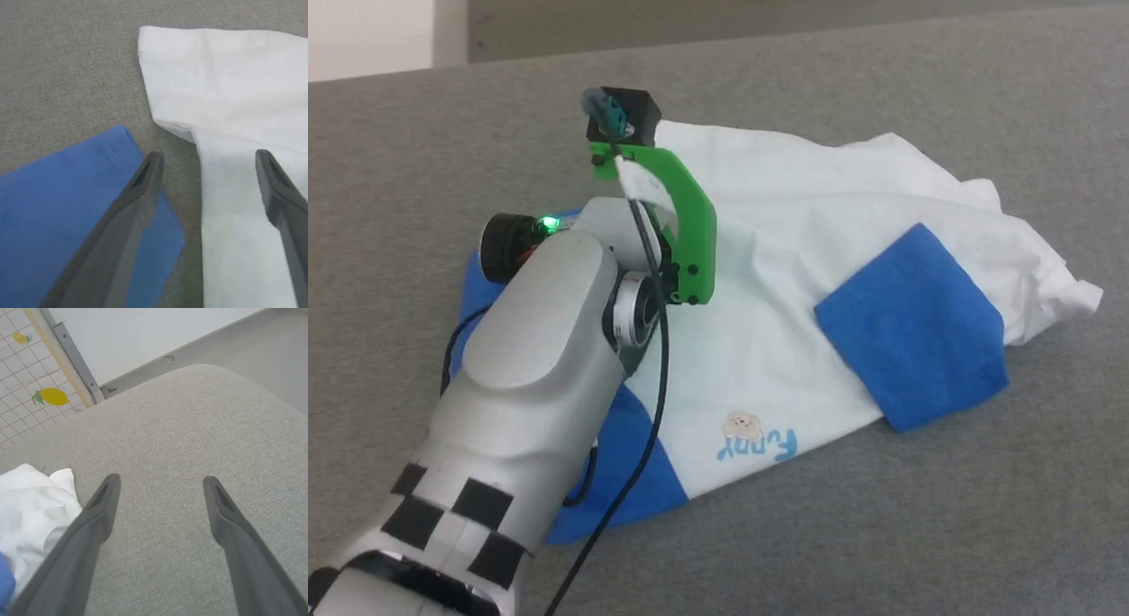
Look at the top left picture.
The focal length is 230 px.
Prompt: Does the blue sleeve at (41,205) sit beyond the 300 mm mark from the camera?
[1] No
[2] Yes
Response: 1

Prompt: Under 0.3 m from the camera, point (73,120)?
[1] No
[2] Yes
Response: 2

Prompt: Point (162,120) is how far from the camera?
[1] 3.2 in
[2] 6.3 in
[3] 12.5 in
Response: 2

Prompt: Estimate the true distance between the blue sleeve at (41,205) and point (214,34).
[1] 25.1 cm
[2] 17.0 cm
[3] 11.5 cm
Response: 2

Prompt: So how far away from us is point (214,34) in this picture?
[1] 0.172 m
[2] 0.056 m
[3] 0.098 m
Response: 1

